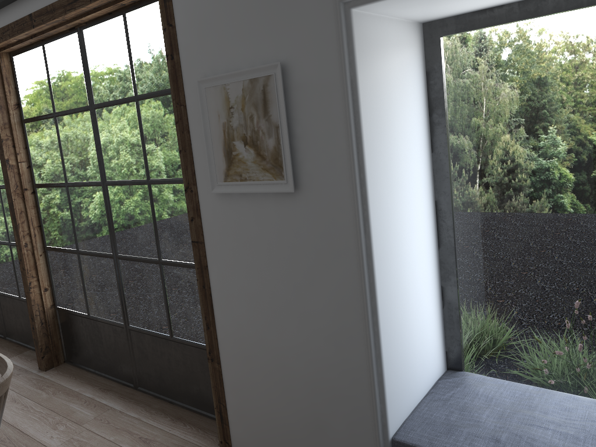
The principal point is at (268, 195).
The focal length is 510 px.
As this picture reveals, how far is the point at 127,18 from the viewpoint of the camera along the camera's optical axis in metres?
2.56

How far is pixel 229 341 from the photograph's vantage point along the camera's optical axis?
7.53 ft

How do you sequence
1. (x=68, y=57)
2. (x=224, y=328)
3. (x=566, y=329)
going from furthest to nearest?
(x=68, y=57) > (x=224, y=328) > (x=566, y=329)

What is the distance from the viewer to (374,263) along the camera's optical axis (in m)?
1.78

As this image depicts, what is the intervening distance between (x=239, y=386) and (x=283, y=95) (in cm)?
131

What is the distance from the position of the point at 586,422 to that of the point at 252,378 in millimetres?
1264

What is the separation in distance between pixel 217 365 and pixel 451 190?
130 cm

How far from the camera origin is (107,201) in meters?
2.95

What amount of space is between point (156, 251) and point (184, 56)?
109cm

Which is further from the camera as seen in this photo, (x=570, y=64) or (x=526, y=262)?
(x=526, y=262)

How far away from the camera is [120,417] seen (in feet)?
9.31

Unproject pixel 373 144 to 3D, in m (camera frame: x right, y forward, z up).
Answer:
(0.36, 1.77, 0.18)

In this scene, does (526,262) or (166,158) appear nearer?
(526,262)

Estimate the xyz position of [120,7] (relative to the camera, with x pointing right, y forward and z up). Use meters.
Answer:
(-0.73, 2.55, 0.94)

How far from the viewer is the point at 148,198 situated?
271 cm

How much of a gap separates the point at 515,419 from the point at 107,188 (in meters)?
2.27

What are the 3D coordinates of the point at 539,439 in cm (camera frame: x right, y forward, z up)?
(91, 173, -82)

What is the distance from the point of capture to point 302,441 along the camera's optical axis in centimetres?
212

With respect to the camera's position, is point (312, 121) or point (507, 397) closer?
point (312, 121)

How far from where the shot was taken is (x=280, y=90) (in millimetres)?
1849

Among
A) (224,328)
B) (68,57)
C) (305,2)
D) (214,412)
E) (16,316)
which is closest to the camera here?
(305,2)

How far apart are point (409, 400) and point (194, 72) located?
157cm

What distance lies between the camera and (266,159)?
195 centimetres
